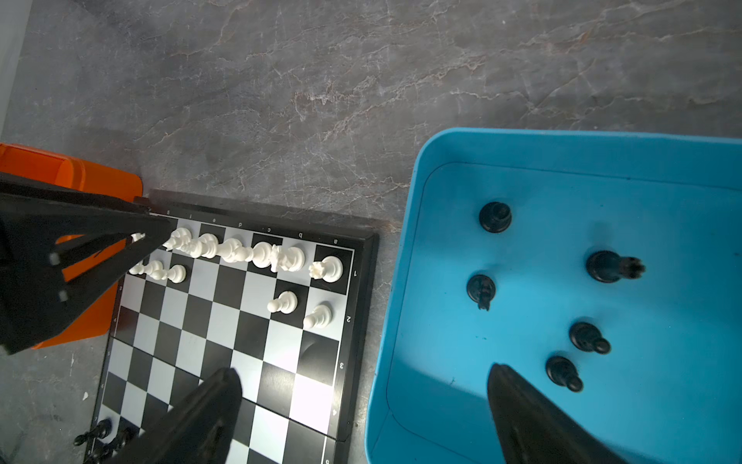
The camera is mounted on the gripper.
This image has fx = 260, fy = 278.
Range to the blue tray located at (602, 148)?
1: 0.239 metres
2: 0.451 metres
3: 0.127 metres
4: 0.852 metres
3: 0.127 metres
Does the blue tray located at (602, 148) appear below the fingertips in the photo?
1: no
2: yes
1: no
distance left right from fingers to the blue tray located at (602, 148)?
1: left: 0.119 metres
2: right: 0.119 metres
2: right: 0.119 metres
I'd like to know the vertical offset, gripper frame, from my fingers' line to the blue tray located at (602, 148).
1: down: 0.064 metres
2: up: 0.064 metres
2: up: 0.064 metres
